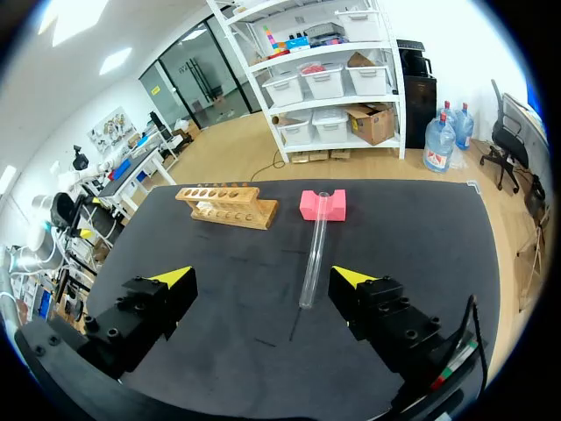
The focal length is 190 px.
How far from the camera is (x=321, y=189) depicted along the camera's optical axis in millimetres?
387

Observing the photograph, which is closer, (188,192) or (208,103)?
(188,192)

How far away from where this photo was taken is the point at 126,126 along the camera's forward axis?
3.484 m

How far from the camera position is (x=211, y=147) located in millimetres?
2911

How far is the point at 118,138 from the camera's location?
3357 millimetres

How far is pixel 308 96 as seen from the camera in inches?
51.71

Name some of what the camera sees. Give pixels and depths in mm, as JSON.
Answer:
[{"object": "tube", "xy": [313, 253], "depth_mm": 277}]

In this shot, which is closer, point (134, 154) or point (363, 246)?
point (363, 246)

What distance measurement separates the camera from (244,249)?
14.02 inches

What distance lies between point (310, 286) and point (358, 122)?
1458mm

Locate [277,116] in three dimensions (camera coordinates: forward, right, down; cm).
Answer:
(146.1, 7.6, -75.3)

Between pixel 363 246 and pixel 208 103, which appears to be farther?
pixel 208 103

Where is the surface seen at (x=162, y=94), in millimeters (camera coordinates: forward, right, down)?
(3541, -2699, -2805)

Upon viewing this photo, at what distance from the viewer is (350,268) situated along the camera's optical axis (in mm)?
255

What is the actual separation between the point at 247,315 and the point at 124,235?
2.153ft

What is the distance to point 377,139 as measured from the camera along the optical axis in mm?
1262

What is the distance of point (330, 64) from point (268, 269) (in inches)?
65.22

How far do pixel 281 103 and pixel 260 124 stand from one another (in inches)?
61.65
